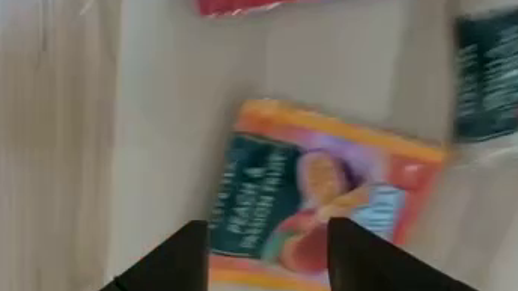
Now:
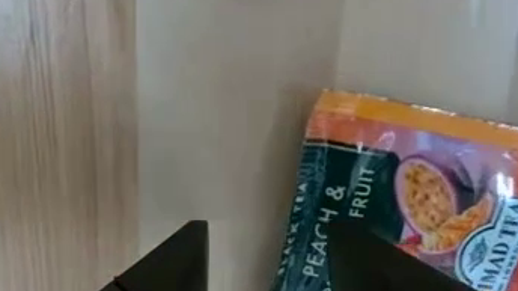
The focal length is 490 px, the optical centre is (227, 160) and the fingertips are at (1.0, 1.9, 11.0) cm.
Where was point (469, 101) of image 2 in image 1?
[358, 113]
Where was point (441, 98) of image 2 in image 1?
[337, 107]
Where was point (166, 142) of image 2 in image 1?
[135, 123]
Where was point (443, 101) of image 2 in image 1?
[338, 110]
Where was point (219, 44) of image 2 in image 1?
[177, 60]
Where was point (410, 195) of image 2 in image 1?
[311, 177]
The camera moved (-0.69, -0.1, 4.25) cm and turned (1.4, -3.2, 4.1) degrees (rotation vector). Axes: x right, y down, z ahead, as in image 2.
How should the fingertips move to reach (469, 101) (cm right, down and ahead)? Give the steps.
Same point in image 1: (358, 113)
Lens distortion: small
With the camera's turn undone = (358, 113) rotated by (-1.4, 3.2, -4.1) degrees = (384, 114)
Parallax in x = 384 - 469 = -85 px
Pixels from centre = 384 - 227 = 157 px
Depth = (focal length × move right - pixels from centre × move ahead) / parallax = (490 × (-0.69) - 157 × 4.25) / (-85) = (-338.1 - 667.25) / (-85) = -1005.35 / (-85) = 11.8 cm
Right of the camera = (x - centre x) × depth / focal length = (469 - 227) × 11.8 / 490 = 5.8 cm
Down from the camera = (y - centre y) × depth / focal length = (101 - 160) × 11.8 / 490 = -1.4 cm
From the fingertips = (right, down, depth) - fingertips = (5.8, -1.4, 11.8) - (1.0, 1.9, 11.0) = (4.8, -3.3, 0.8) cm
Between the fingers? no
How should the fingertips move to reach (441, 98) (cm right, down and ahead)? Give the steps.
Same point in image 1: (337, 107)
Lens distortion: small
With the camera's turn undone = (337, 107) rotated by (-1.4, 3.2, -4.1) degrees = (362, 110)
Parallax in x = 362 - 441 = -79 px
Pixels from centre = 362 - 227 = 135 px
Depth = (focal length × move right - pixels from centre × move ahead) / parallax = (490 × (-0.69) - 135 × 4.25) / (-79) = (-338.1 - 573.75) / (-79) = -911.85 / (-79) = 11.5 cm
Right of the camera = (x - centre x) × depth / focal length = (441 - 227) × 11.5 / 490 = 5.0 cm
Down from the camera = (y - centre y) × depth / focal length = (98 - 160) × 11.5 / 490 = -1.5 cm
From the fingertips = (right, down, depth) - fingertips = (5.0, -1.5, 11.5) - (1.0, 1.9, 11.0) = (4.0, -3.4, 0.5) cm
Between the fingers? no
